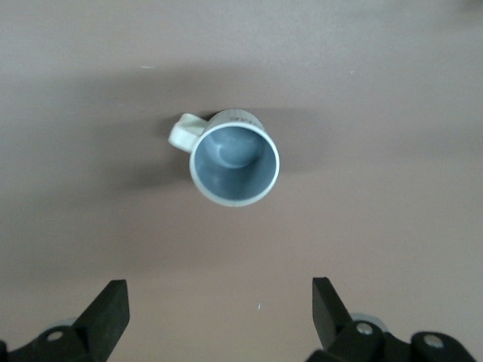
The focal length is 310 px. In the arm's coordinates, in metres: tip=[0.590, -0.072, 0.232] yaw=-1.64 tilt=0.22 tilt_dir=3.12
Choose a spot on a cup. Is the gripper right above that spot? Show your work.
Cup: at (233, 153)
Spot straight below the gripper: (229, 154)
Offset right in the picture ≈ 0.006 m
Offset up in the picture ≈ 0.001 m
Picture right, in the arm's axes = (cos(yaw), sin(yaw)) = (cos(-1.64), sin(-1.64)) = (-0.069, -0.998)
Picture up, in the arm's axes = (-sin(yaw), cos(yaw)) = (0.998, -0.069)
Move = offset right · picture right + offset up · picture up = 0.006 · (-0.069, -0.998) + 0.001 · (0.998, -0.069) = (0.001, -0.006) m
Target = tip + move = (0.590, -0.072) + (0.001, -0.006) = (0.591, -0.078) m
Distance to move = √(0.001² + (-0.006)²) = 0.006 m
Lined up (within 0.02 m)? 0.006 < 0.02, so yes
